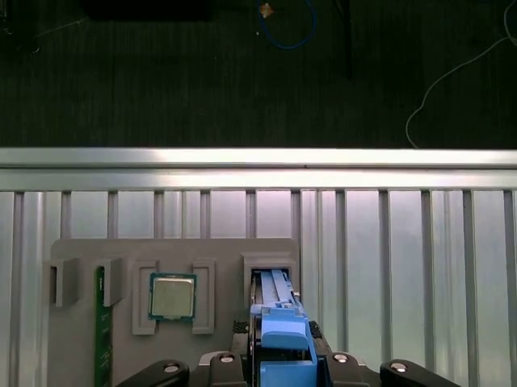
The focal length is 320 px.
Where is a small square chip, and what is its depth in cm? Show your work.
Position in the image: (171, 297)
Edges: (172, 320), (173, 273)
Size in pixels = sqrt((173 - 172)^2 + (320 - 273)^2) = 47 px
Real size: about 3.7 cm
Distance = focal length * real size / size in pixels = 320 * 3.7 / 47 = 25.2 cm
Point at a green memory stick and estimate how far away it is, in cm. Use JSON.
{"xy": [100, 322], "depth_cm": 24.3}
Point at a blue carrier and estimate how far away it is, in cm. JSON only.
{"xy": [284, 342], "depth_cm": 12.0}
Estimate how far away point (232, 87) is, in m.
1.09
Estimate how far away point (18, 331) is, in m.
0.26
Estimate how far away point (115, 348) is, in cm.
26.1
